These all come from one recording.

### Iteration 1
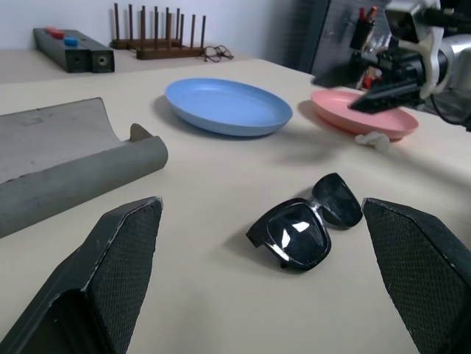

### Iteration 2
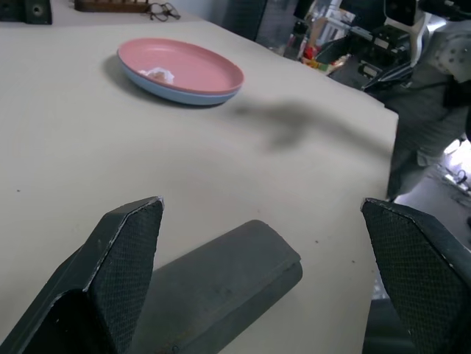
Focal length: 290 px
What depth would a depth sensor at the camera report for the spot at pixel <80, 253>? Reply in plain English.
2.5 inches or so.
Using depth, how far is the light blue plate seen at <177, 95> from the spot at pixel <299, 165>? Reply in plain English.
Close to 7.2 inches.
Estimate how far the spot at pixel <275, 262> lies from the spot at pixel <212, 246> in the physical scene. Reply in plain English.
Somewhere around 1.8 inches.
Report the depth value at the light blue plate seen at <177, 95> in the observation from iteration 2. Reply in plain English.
The light blue plate seen at <177, 95> in the observation from iteration 2 sits about 14.6 inches away.
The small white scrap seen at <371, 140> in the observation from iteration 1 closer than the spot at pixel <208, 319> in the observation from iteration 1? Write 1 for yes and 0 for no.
0
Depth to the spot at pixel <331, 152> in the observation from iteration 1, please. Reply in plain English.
15.0 inches or so.
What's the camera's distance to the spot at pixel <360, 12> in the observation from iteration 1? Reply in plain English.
It's about 45.9 inches away.
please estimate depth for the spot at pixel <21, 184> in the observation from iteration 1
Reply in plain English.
Estimated at 7.8 inches.
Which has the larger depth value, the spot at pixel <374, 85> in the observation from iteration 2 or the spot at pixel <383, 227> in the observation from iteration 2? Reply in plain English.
I'd go with the spot at pixel <374, 85> in the observation from iteration 2.
